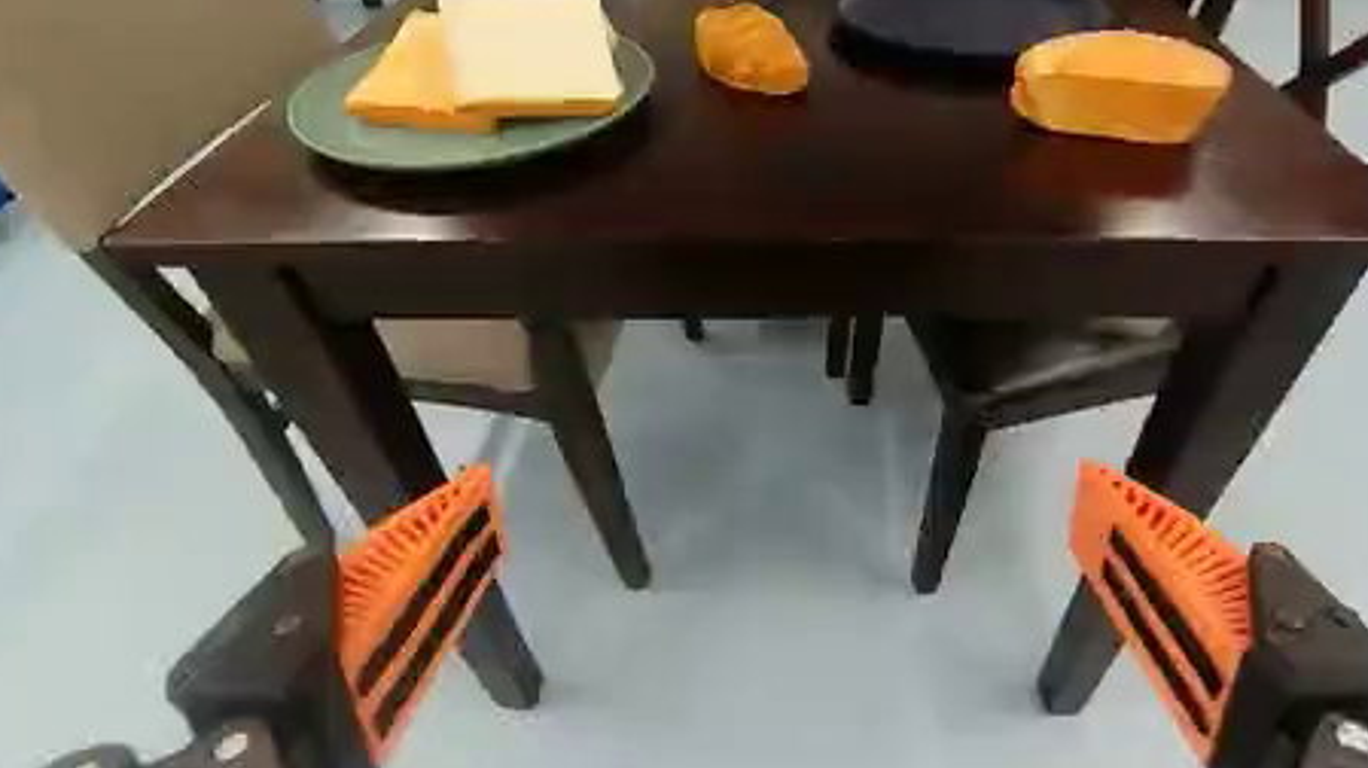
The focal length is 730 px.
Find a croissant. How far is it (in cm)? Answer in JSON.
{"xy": [757, 50], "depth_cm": 55.5}
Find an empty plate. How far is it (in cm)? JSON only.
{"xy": [958, 16], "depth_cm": 68.7}
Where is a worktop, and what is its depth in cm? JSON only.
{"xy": [821, 190], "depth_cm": 45.9}
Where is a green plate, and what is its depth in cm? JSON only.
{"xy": [571, 138], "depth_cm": 47.6}
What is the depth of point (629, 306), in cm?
46.1
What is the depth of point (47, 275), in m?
1.63
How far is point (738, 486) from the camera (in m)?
1.15
